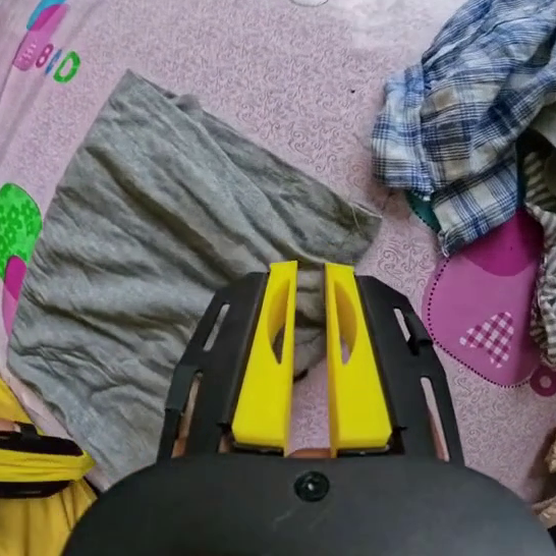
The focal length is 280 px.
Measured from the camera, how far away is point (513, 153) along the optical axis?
0.151m

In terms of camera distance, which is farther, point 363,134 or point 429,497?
point 363,134

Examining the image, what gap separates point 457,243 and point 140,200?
236mm

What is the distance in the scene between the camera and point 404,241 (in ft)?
0.620

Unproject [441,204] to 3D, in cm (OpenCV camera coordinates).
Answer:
(11.2, -5.1, 17.3)

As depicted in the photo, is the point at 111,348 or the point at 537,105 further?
the point at 111,348

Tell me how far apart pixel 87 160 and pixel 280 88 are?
17.4cm

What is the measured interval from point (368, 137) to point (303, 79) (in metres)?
0.070

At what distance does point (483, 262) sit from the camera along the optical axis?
177 mm

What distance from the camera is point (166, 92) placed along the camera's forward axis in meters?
0.204

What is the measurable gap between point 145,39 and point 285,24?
0.148 meters

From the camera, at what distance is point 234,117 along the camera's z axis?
0.203 metres

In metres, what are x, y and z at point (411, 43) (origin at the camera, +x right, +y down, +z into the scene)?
(0.106, -0.193, 0.169)

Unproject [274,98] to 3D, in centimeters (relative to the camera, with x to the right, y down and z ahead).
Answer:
(-0.5, -13.9, 19.6)

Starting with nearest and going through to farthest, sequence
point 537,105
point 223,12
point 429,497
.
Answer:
point 429,497 < point 537,105 < point 223,12

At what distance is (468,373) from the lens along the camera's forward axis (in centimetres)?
18.8

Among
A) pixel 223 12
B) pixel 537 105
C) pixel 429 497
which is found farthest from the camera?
pixel 223 12

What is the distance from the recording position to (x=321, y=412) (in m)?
0.215

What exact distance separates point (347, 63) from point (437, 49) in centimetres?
7.1

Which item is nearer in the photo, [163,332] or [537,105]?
[537,105]

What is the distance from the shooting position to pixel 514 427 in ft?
0.597

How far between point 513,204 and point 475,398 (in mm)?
157

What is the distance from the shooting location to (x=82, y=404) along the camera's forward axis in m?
0.236
